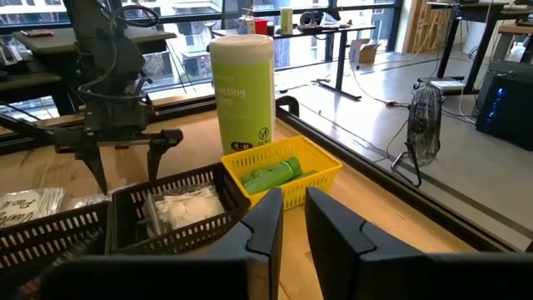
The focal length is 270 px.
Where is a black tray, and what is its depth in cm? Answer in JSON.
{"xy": [202, 232], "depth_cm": 32.5}
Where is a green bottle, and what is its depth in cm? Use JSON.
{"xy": [284, 171], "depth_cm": 40.0}
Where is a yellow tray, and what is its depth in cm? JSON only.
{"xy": [254, 158], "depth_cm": 44.6}
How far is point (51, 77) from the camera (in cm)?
85.7
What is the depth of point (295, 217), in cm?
38.3
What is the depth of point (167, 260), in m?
0.035
